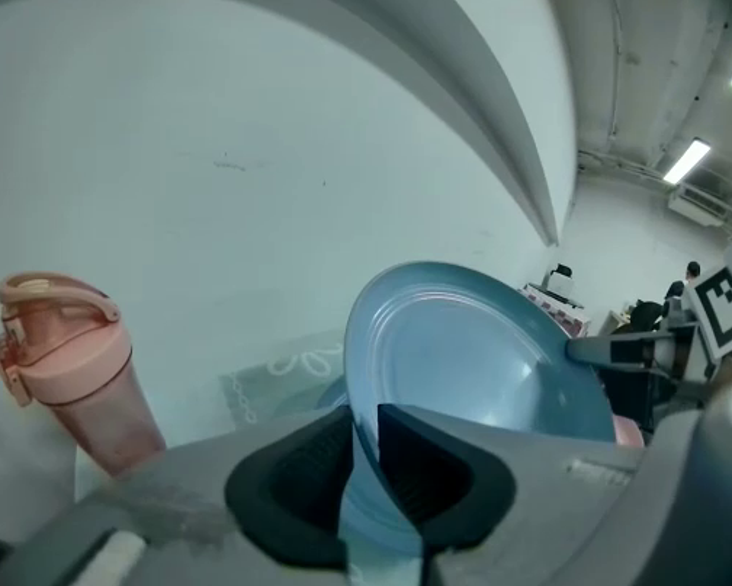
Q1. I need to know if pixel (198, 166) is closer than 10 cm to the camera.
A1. No

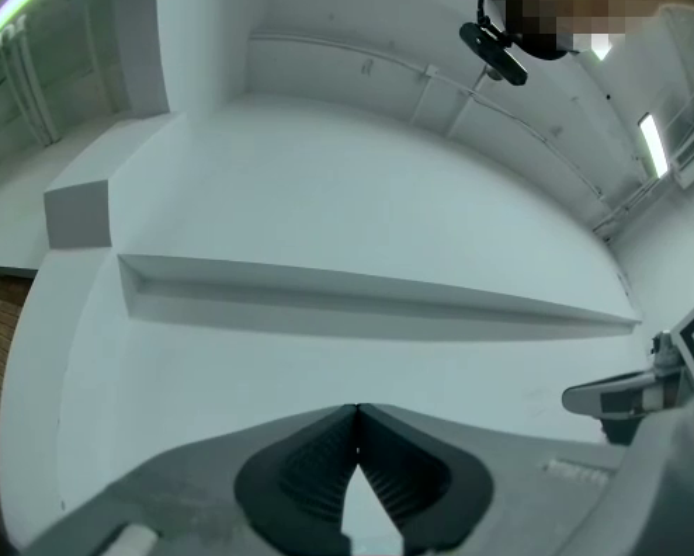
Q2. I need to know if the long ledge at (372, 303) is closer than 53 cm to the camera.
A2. No

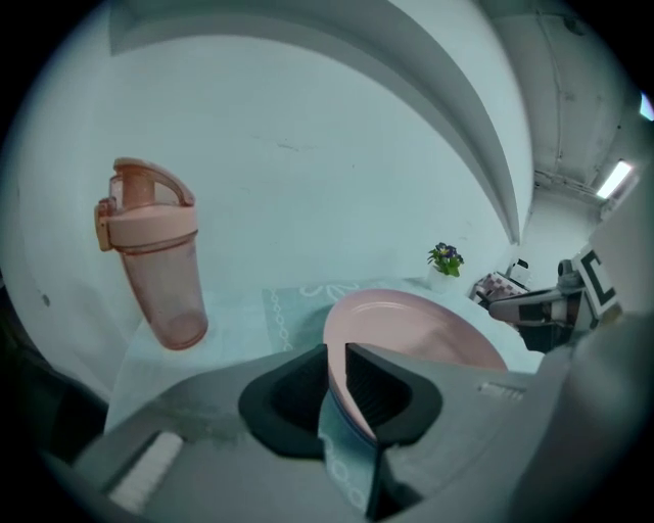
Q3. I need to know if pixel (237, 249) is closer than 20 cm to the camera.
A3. No

